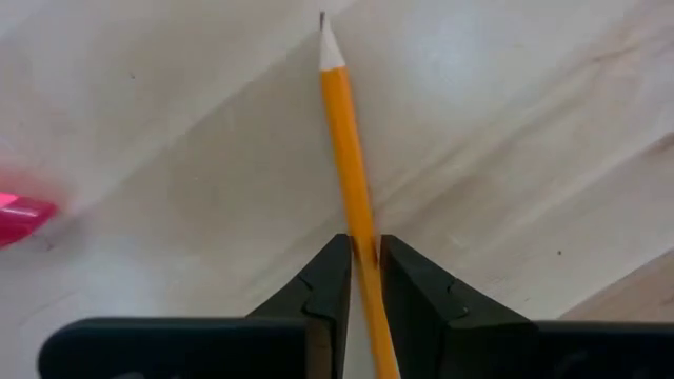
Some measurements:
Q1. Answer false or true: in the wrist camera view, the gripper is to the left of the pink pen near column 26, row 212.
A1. False

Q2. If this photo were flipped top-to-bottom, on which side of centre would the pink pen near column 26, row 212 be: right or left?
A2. Left

